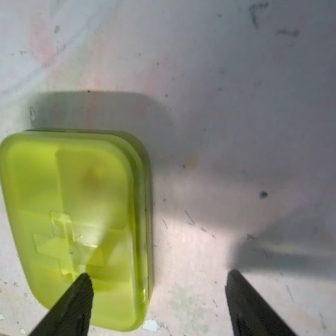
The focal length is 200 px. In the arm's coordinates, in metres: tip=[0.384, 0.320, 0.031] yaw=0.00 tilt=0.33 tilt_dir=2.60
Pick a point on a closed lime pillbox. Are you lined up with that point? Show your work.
Closed lime pillbox: pixel (75, 227)
Going straight down, the gripper lands at: (163, 254)
Offset right in the picture ~ -0.037 m
Offset up in the picture ~ 0.023 m
Picture right, in the arm's axes = (cos(yaw), sin(yaw)) = (cos(0.00), sin(0.00)) = (1.000, 0.000)
Picture up, in the arm's axes = (-sin(yaw), cos(yaw)) = (0.000, 1.000)
Move = offset right * picture right + offset up * picture up = -0.037 * (1.000, 0.000) + 0.023 * (0.000, 1.000) = (-0.037, 0.023) m
Goal = tip + move = (0.384, 0.320) + (-0.037, 0.023) = (0.347, 0.343) m
Distance to move = sqrt((-0.037)**2 + 0.023**2) = 0.044 m
Lined up (within 0.02 m)? 0.044 >= 0.02, so no
